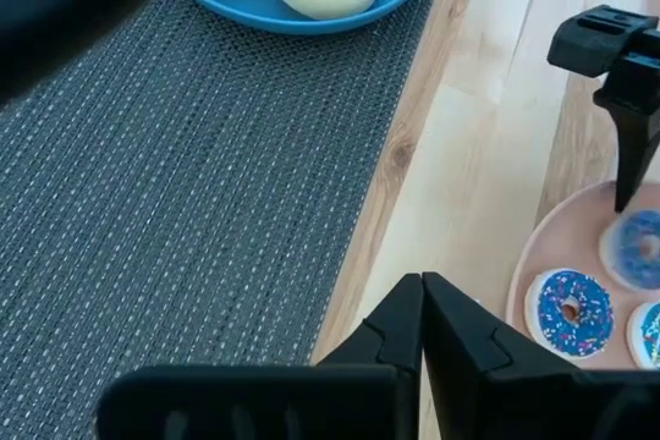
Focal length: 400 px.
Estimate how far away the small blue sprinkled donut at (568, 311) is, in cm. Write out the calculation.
Actual span ≈ 4.9 cm
Edge pixels: (528, 293), (610, 334)
Span in pixels = √((610 - 528)² + (334 - 293)²) = 92 px
Depth = focal length × actual span / span in pixels = 400 × 4.9 / 92 = 21.3 cm
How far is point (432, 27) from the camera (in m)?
0.283
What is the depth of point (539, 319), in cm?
21.2
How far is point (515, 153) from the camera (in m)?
0.263
